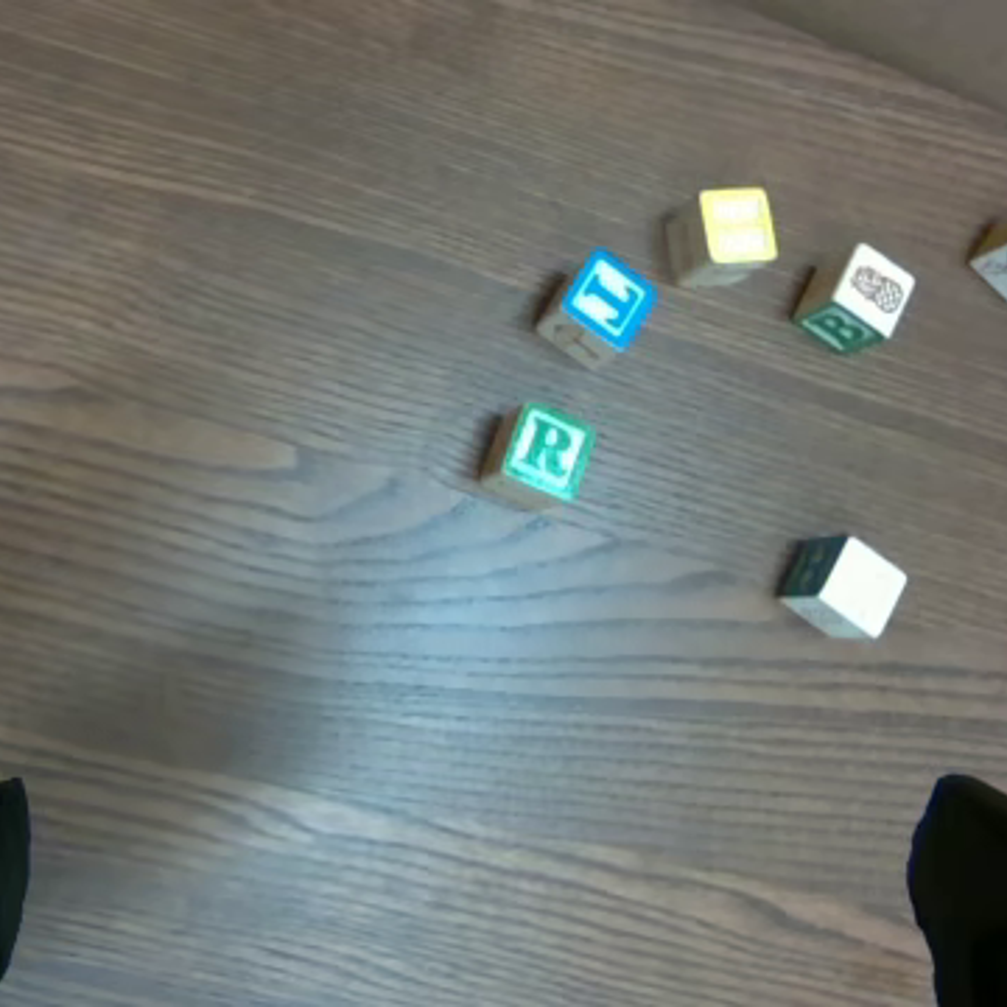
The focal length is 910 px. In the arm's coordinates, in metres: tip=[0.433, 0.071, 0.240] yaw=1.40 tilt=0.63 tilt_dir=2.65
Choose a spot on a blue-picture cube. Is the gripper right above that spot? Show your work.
Blue-picture cube: pixel (600, 303)
Where the gripper would land: (274, 688)
Gap right in the picture ≈ 0.115 m
Gap up in the picture ≈ 0.145 m
Picture right, in the arm's axes = (cos(yaw), sin(yaw)) = (cos(1.40), sin(1.40)) = (0.170, 0.985)
Picture up, in the arm's axes = (-sin(yaw), cos(yaw)) = (-0.985, 0.170)
Move = gap right × picture right + gap up × picture up = 0.115 × (0.170, 0.985) + 0.145 × (-0.985, 0.170) = (-0.123, 0.138) m
Goal = tip + move = (0.433, 0.071) + (-0.123, 0.138) = (0.310, 0.209) m
Length of the move = √((-0.123)² + 0.138²) = 0.185 m
Lined up (within 0.02 m)? 0.185 ≥ 0.02, so no
